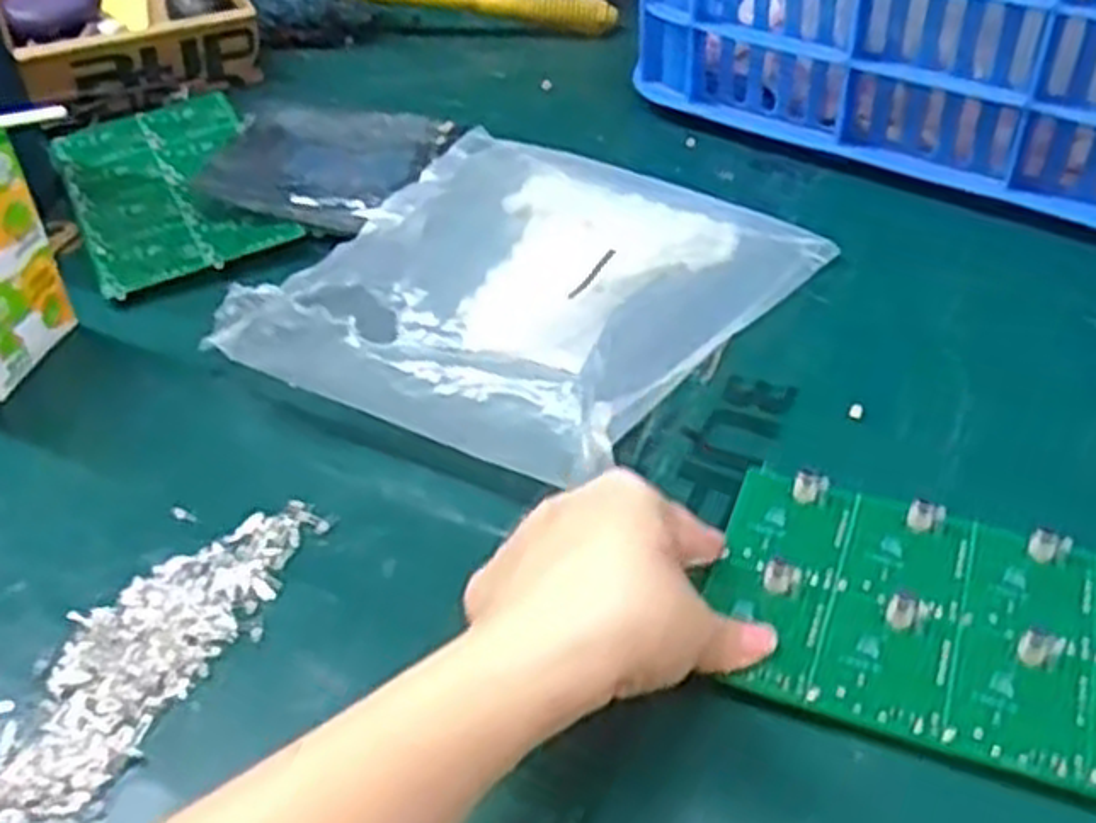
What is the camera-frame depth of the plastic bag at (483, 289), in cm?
56.3
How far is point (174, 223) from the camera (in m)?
0.66
